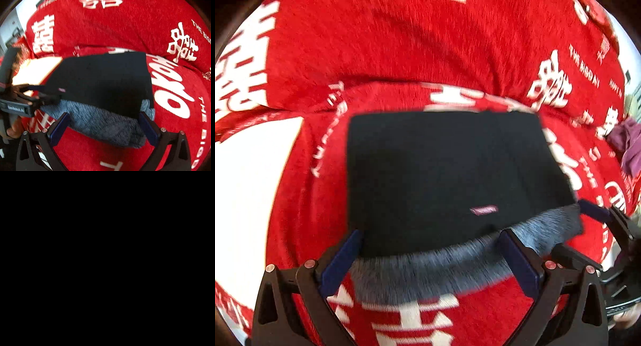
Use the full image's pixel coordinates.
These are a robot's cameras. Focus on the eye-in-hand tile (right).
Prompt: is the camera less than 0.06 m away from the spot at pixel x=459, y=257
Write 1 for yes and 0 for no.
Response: 0

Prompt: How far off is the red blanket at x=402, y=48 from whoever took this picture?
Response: 0.213 m

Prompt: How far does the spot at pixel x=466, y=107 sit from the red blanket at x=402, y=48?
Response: 0.170 m

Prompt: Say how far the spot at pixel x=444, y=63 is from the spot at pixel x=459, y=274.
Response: 0.328 m

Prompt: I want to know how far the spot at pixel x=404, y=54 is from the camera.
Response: 0.224 m

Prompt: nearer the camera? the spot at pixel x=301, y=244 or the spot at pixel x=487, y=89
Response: the spot at pixel x=301, y=244

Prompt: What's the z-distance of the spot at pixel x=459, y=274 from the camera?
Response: 0.101 m

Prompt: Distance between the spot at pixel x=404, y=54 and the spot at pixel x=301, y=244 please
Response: 0.316 m

